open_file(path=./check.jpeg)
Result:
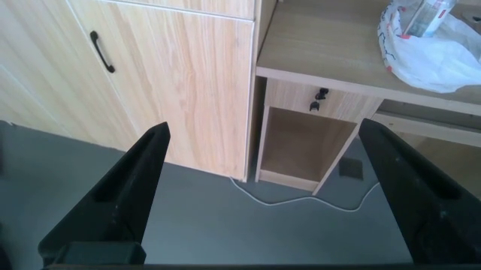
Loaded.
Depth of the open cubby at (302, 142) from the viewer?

About 43.3 inches.

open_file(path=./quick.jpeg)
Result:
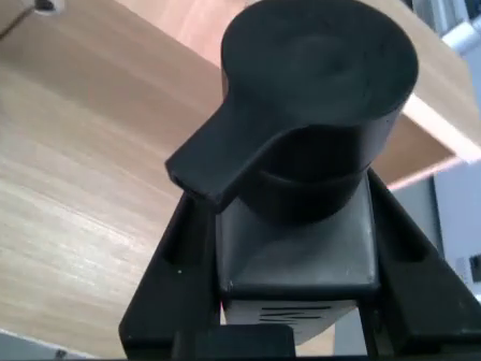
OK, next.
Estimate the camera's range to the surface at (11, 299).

The camera is 12.3 inches from the surface at (11, 299).

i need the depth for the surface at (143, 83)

Somewhere near 17.9 inches.

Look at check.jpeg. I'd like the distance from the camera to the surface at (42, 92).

34.8 inches from the camera.

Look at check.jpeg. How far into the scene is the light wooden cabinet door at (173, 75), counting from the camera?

Around 25.7 inches.

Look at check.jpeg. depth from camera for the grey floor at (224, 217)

Its depth is about 40.9 inches.

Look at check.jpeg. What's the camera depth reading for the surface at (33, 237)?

I'd say 39.1 inches.

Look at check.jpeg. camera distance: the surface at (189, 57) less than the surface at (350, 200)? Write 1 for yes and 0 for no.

1

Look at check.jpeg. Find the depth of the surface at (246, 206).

Its depth is about 42.0 inches.

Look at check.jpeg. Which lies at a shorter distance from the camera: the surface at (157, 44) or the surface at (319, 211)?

Going with the surface at (157, 44).

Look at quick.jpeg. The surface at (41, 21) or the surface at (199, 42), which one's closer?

It looks like the surface at (41, 21) is nearer.

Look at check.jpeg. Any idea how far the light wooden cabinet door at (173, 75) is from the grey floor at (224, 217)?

Looks like 25.2 inches.

